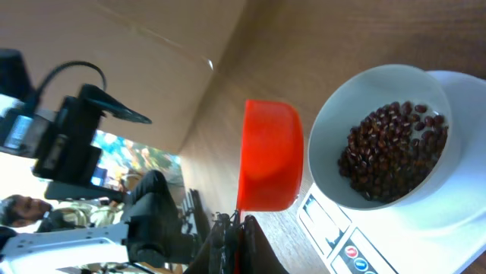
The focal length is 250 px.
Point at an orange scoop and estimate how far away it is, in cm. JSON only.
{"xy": [272, 141], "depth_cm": 10.0}
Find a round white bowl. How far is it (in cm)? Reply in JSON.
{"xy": [390, 83], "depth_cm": 21.2}
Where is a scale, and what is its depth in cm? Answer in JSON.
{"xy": [422, 237], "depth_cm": 19.2}
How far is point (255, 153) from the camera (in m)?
0.098
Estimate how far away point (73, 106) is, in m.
0.293
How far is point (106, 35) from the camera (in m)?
0.806
